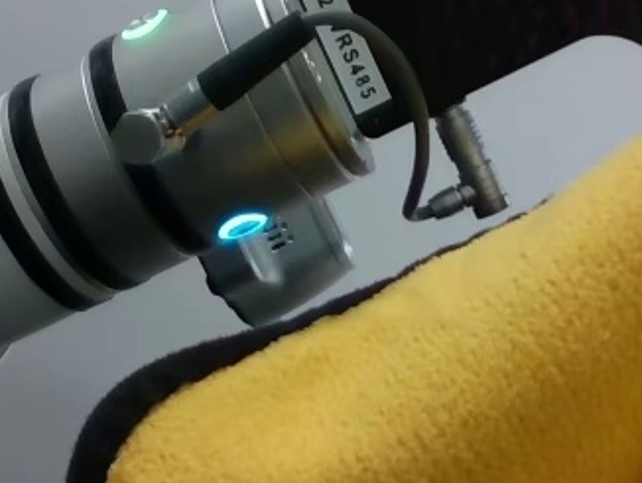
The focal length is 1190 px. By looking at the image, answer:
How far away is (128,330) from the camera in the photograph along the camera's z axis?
25.02 inches

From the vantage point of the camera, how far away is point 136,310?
2.085 ft

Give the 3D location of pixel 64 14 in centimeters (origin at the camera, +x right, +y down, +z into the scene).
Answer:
(-12.8, -11.3, 60.2)

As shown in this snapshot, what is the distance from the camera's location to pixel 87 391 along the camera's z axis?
63.2 cm

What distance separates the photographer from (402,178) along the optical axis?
676 millimetres

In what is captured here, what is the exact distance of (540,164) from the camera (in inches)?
27.73

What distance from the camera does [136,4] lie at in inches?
24.16

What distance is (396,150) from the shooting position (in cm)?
67.0

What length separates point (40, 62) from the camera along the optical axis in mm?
602

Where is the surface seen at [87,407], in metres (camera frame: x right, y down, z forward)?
(-0.125, 0.089, 0.633)

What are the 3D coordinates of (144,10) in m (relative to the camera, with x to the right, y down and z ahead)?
(-0.090, -0.118, 0.615)

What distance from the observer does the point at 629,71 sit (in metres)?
0.715
